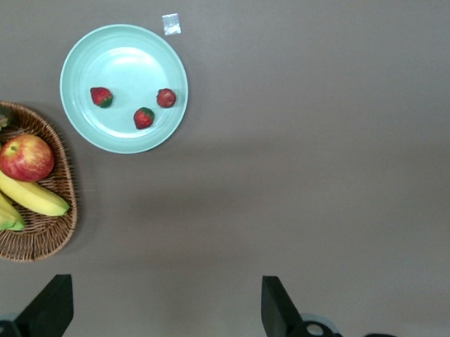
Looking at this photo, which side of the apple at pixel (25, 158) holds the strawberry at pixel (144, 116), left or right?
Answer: right
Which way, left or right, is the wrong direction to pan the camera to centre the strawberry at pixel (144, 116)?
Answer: right
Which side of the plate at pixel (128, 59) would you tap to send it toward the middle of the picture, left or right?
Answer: left
